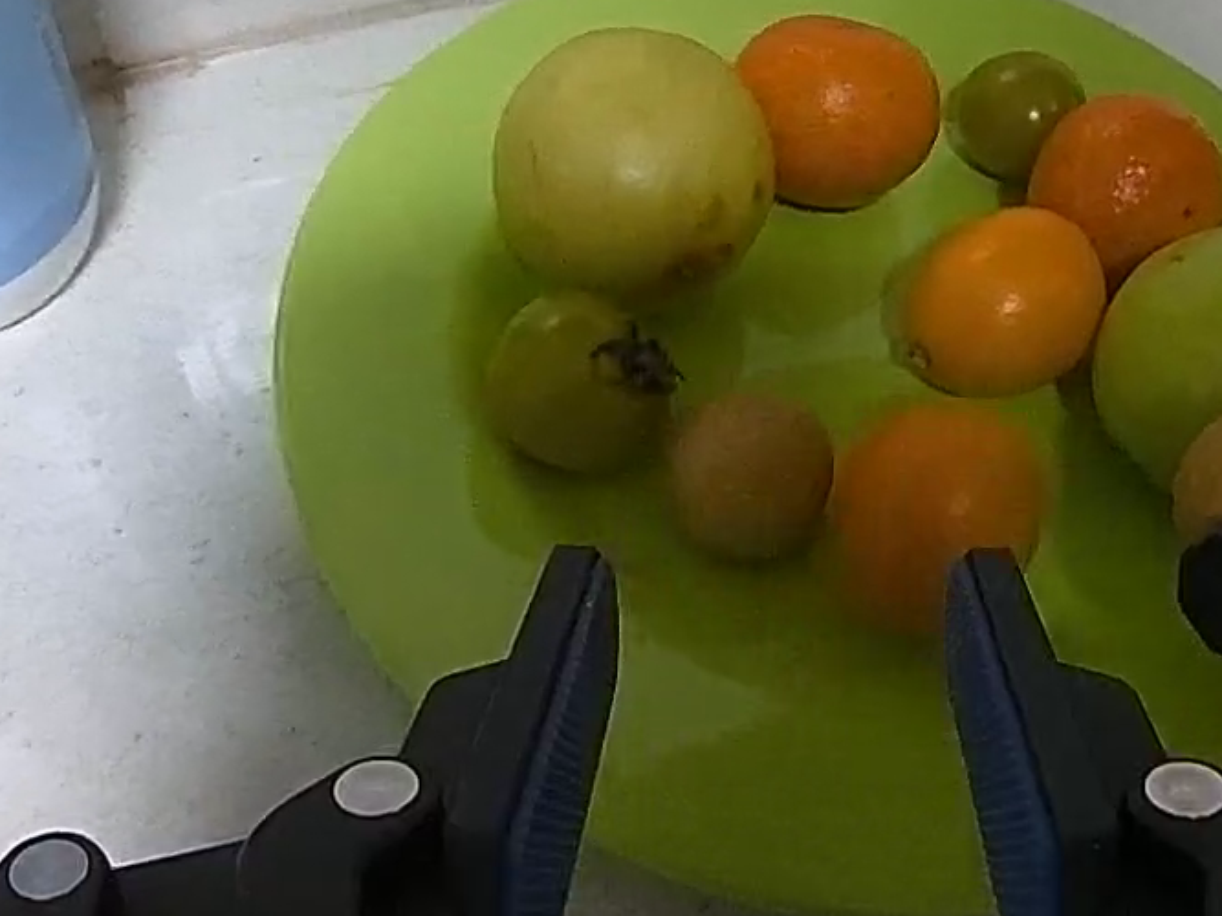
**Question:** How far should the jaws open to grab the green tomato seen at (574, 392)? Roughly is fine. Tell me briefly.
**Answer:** It's about 0.03 m across.

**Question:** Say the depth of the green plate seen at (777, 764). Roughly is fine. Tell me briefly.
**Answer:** It's about 0.15 m away.

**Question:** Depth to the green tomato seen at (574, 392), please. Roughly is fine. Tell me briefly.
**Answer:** I'd say 0.16 m.

